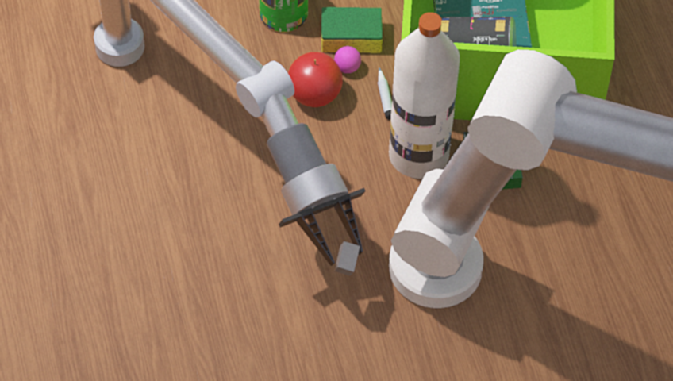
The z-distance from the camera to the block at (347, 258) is 9 feet.
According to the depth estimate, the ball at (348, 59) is 10 feet from the camera.
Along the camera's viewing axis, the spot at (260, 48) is 10 feet out.
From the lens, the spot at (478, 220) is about 9 feet away.
